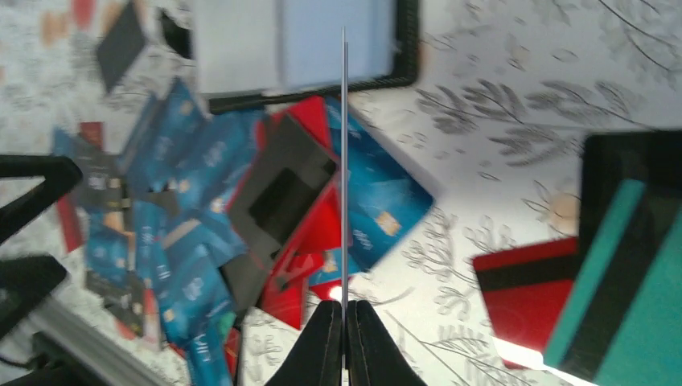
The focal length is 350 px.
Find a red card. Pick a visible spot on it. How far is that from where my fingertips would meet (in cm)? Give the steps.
Where the fingertips would meet: at (349, 318), depth: about 9.5 cm
Red card: at (527, 273), depth: about 15.1 cm
Ahead = object depth - fingertip depth = 15.1 - 9.5 = 5.6 cm
Right of the fingertips: about 7.9 cm
Down from the fingertips: about 0.0 cm
Straight-line distance = sqrt(ahead^2 + right^2 + down^2) = sqrt(5.6^2 + 7.9^2 + 0.0^2) = 9.7 cm
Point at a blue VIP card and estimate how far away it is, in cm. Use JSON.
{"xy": [389, 200], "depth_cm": 17.7}
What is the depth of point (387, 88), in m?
0.180
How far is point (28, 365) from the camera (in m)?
0.456
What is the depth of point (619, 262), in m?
0.131
